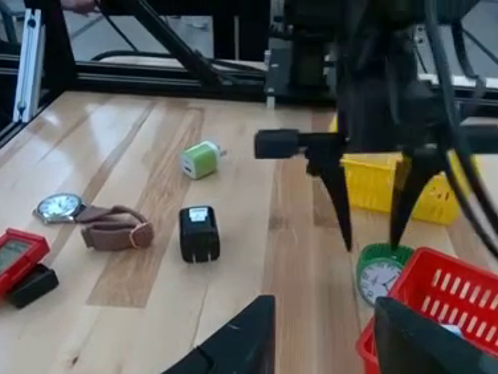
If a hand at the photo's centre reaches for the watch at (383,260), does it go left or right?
right
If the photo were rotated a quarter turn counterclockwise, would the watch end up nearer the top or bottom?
top
